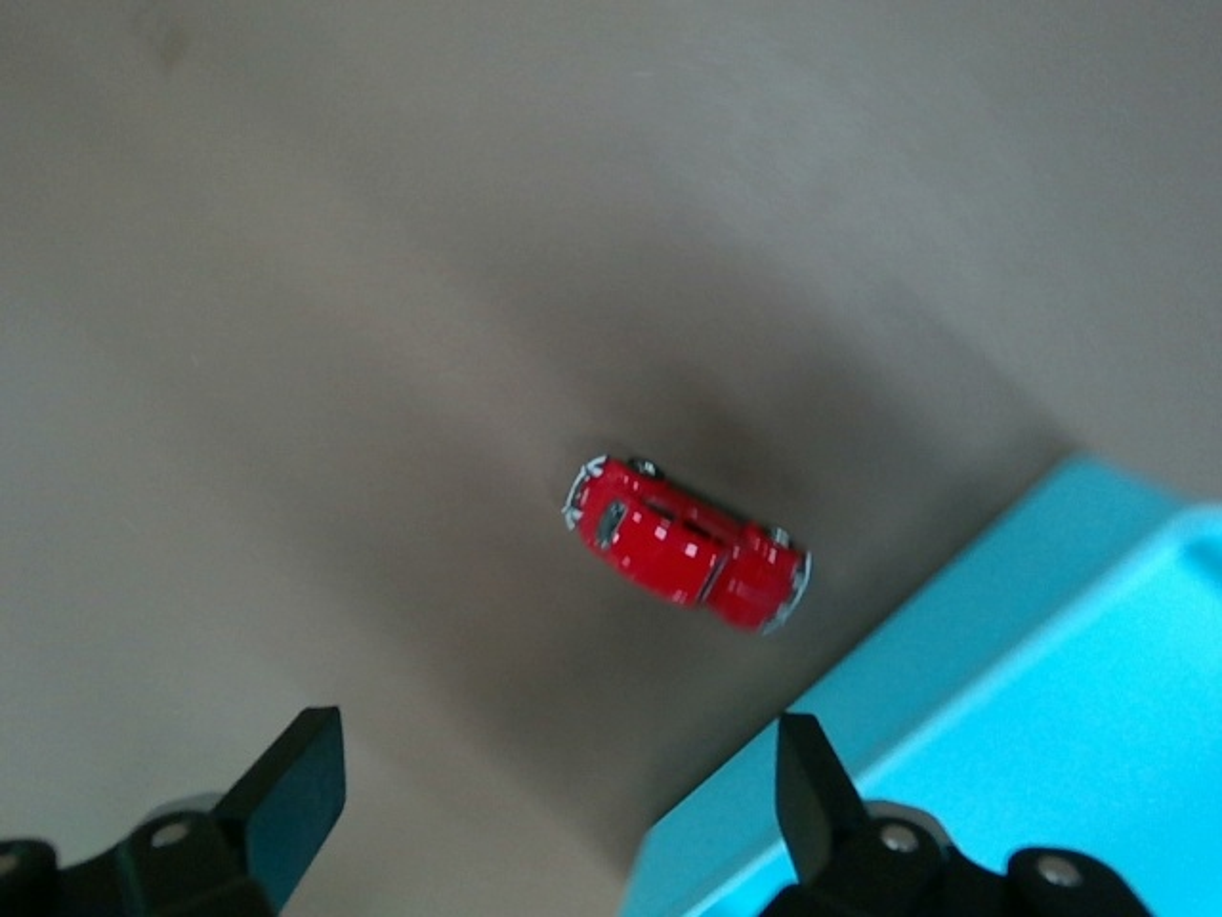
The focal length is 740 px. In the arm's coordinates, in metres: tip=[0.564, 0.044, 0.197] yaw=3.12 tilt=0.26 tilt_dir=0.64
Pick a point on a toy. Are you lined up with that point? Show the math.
Toy: at (686, 543)
Going straight down, the gripper lands at: (676, 474)
Gap right in the picture ≈ 0.008 m
Gap up in the picture ≈ -0.022 m
Picture right, in the arm's axes = (cos(yaw), sin(yaw)) = (cos(3.12), sin(3.12)) = (-1.000, 0.022)
Picture up, in the arm's axes = (-sin(yaw), cos(yaw)) = (-0.022, -1.000)
Move = gap right × picture right + gap up × picture up = 0.008 × (-1.000, 0.022) + (-0.022) × (-0.022, -1.000) = (-0.008, 0.022) m
New position = tip + move = (0.564, 0.044) + (-0.008, 0.022) = (0.556, 0.066) m
Distance to move = √((-0.008)² + 0.022²) = 0.023 m
Lined up (within 0.02 m)? 0.023 ≥ 0.02, so no
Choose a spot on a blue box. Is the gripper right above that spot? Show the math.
Blue box: at (1070, 671)
Going straight down, the gripper lands at: (676, 474)
Gap right in the picture ≈ 0.185 m
Gap up in the picture ≈ -0.087 m
Picture right, in the arm's axes = (cos(yaw), sin(yaw)) = (cos(3.12), sin(3.12)) = (-1.000, 0.022)
Picture up, in the arm's axes = (-sin(yaw), cos(yaw)) = (-0.022, -1.000)
Move = gap right × picture right + gap up × picture up = 0.185 × (-1.000, 0.022) + (-0.087) × (-0.022, -1.000) = (-0.183, 0.091) m
New position = tip + move = (0.564, 0.044) + (-0.183, 0.091) = (0.381, 0.135) m
Distance to move = √((-0.183)² + 0.091²) = 0.204 m
Lined up (within 0.02 m)? 0.204 ≥ 0.02, so no
